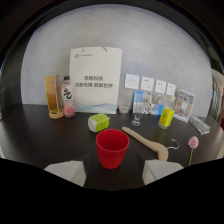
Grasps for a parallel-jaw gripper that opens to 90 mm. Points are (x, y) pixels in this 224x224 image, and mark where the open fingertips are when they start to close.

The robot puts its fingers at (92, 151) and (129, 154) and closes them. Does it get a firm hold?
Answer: Yes

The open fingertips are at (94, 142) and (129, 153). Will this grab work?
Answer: Yes

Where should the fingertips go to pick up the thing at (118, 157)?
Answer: [[93, 145], [130, 149]]

